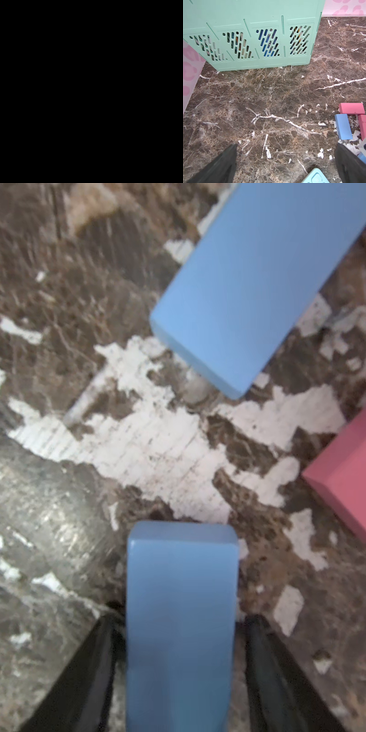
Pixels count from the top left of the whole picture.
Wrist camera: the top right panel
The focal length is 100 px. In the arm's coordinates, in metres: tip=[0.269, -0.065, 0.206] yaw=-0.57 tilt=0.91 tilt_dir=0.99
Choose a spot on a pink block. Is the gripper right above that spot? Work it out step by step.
Pink block: pixel (352, 108)
Where the gripper would land: (285, 145)
Offset right in the image ~ 0.185 m
Offset up in the image ~ 0.084 m
Image right, in the arm's axes = (cos(yaw), sin(yaw)) = (cos(-0.57), sin(-0.57)) = (0.842, -0.540)
Image up, in the arm's axes = (-sin(yaw), cos(yaw)) = (0.540, 0.842)
Move = offset right * image right + offset up * image up = 0.185 * (0.842, -0.540) + 0.084 * (0.540, 0.842) = (0.201, -0.029) m
Target = tip + move = (0.269, -0.065) + (0.201, -0.029) = (0.470, -0.094) m
Length of the move = sqrt(0.201**2 + (-0.029)**2) = 0.203 m
Lined up (within 0.02 m)? 0.203 >= 0.02, so no
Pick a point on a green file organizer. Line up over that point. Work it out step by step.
Green file organizer: pixel (253, 40)
Where the gripper would land: (285, 145)
Offset right in the image ~ -0.080 m
Offset up in the image ~ 0.227 m
Image right, in the arm's axes = (cos(yaw), sin(yaw)) = (cos(-0.57), sin(-0.57)) = (0.842, -0.540)
Image up, in the arm's axes = (-sin(yaw), cos(yaw)) = (0.540, 0.842)
Move = offset right * image right + offset up * image up = -0.080 * (0.842, -0.540) + 0.227 * (0.540, 0.842) = (0.055, 0.234) m
Target = tip + move = (0.269, -0.065) + (0.055, 0.234) = (0.324, 0.169) m
Length of the move = sqrt(0.055**2 + 0.234**2) = 0.240 m
Lined up before moving (within 0.02 m)? 0.240 >= 0.02, so no
